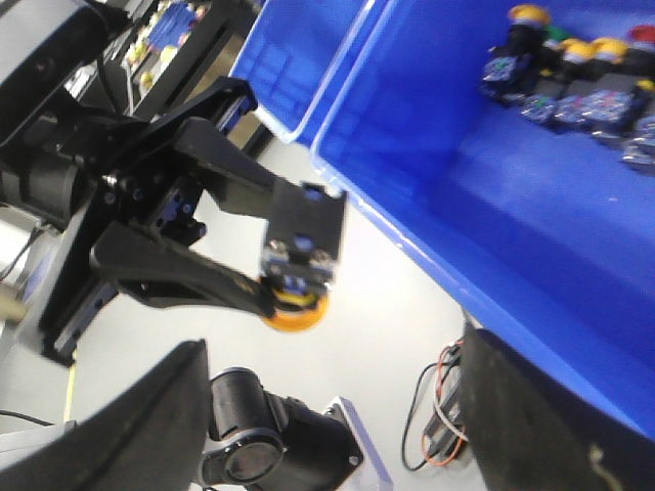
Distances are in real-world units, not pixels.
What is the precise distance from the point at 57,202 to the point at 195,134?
0.069 m

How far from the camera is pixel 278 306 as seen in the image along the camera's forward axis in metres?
0.213

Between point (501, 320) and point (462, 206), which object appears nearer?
point (501, 320)

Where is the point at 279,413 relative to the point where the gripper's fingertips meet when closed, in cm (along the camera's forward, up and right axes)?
(36.2, -13.8, -4.5)

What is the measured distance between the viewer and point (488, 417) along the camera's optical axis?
9.9cm

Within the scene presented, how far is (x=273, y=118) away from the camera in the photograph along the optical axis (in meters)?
0.659

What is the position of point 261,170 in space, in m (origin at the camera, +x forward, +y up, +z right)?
(0.227, 0.029, -0.028)

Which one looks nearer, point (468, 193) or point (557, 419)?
point (557, 419)

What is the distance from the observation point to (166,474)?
89 mm

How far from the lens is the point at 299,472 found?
482 millimetres

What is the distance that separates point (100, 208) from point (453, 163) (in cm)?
43.5

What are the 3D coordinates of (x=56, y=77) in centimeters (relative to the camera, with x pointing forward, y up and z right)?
(22.0, 6.8, -11.6)

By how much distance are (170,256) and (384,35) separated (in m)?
0.373

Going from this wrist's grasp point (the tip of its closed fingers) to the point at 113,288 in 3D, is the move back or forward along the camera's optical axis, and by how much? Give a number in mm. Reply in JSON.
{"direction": "forward", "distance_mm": 110}

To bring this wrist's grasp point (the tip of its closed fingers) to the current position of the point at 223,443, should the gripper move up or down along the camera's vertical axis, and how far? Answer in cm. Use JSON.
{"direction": "down", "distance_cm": 14.4}

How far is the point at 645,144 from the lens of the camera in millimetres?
349

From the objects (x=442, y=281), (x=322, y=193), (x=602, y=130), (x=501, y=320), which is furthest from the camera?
(x=602, y=130)

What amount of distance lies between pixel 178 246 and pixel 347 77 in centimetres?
39.6

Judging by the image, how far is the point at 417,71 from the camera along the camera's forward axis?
20.58 inches

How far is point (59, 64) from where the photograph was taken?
21.9 centimetres

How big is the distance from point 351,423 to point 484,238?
246mm

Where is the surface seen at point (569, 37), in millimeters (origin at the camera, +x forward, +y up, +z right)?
(478, 185, 230)

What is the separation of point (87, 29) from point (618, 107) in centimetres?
35.5

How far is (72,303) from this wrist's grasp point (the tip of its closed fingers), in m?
0.153

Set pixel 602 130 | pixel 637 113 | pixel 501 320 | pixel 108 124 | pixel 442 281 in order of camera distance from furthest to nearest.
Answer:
pixel 602 130, pixel 637 113, pixel 442 281, pixel 501 320, pixel 108 124

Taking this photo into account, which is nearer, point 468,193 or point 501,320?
point 501,320

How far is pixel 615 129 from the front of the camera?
388 mm
